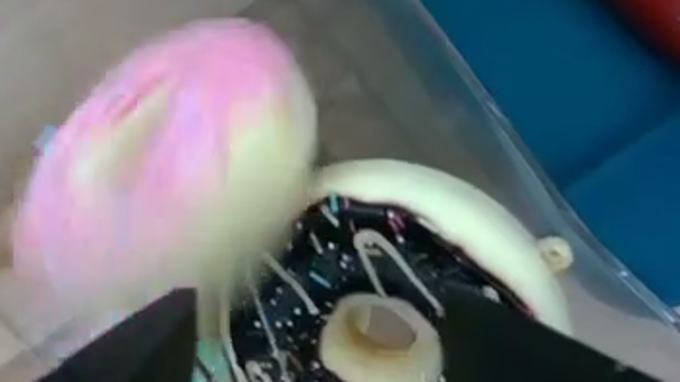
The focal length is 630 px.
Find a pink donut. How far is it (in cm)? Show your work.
Pixel: (165, 164)
Edge pixels: (87, 100), (261, 252)
Apparent size = sqrt((261 - 87)^2 + (252 - 100)^2) = 231 px
True size ≈ 5.0 cm
Distance from the camera = focal length * true size / apparent size = 630 * 5.0 / 231 = 13.6 cm
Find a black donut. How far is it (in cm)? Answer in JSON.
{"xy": [368, 352], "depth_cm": 15.0}
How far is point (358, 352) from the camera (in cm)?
14.9
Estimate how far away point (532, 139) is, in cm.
20.1
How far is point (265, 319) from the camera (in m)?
0.15
